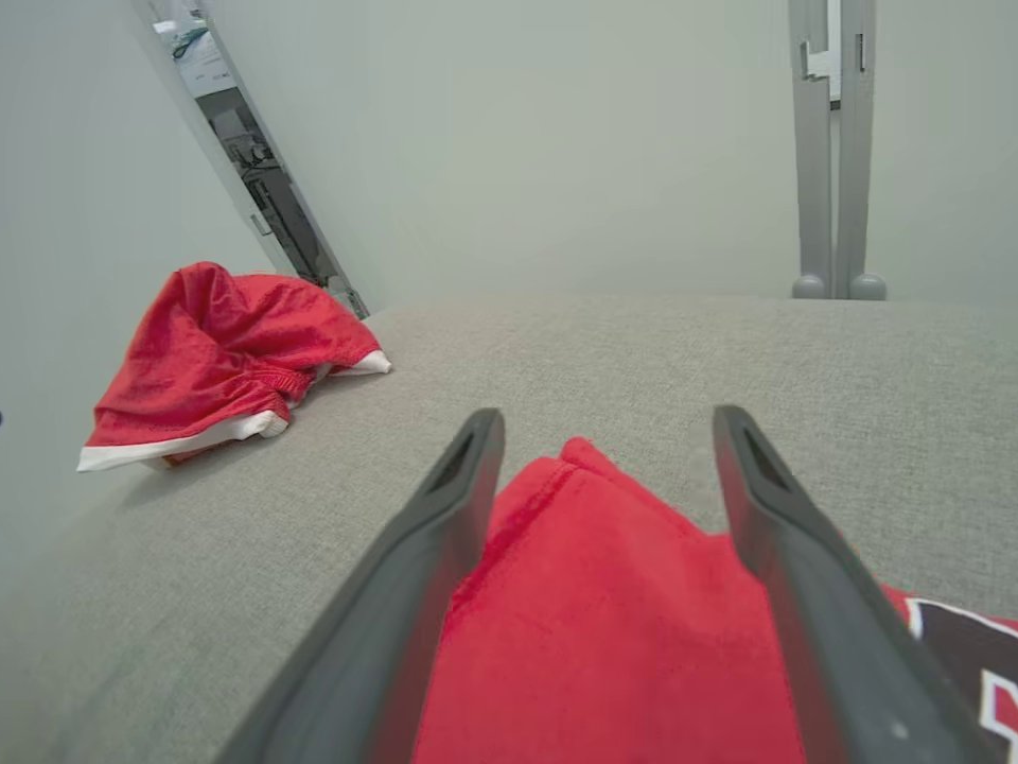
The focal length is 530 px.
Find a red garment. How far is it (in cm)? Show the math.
Position in the image: (242, 335)
Edges: (204, 262), (239, 438)
Apparent span = √((239 - 204)² + (438 - 262)²) = 179 px
Actual span ≈ 13.9 cm
Distance = focal length · actual span / apparent span = 530 · 13.9 / 179 = 41.2 cm
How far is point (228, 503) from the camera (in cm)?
35.0
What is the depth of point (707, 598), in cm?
15.1
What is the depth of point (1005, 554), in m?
0.186
